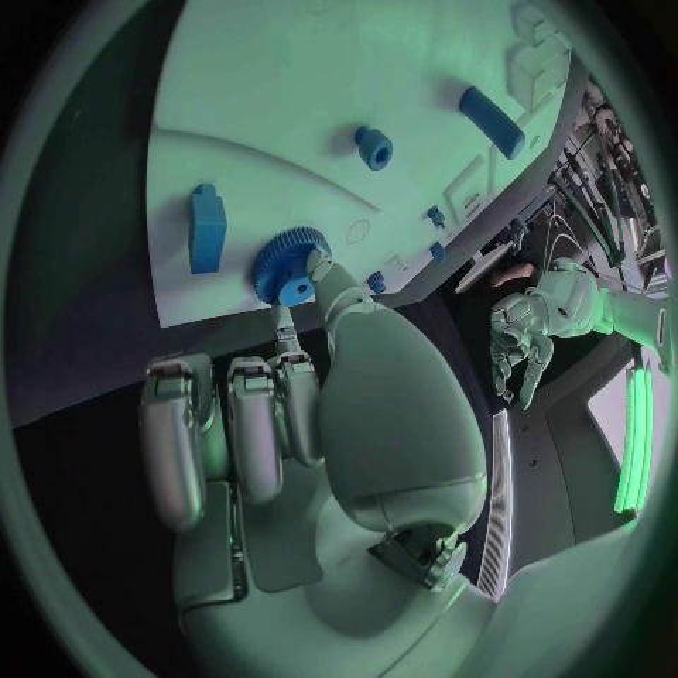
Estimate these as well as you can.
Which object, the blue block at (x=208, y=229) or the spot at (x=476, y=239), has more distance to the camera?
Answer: It would be the spot at (x=476, y=239).
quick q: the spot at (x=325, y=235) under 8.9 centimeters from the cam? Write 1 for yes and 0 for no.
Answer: 0
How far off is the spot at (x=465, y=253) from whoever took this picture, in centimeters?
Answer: I'd say 45.2 centimeters.
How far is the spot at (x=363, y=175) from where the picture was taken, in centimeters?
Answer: Looks like 8.7 centimeters.
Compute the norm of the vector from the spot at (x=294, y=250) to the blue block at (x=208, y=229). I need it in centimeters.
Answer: About 6.3 centimeters.
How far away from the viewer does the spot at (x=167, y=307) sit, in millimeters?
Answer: 96 millimeters, roughly.
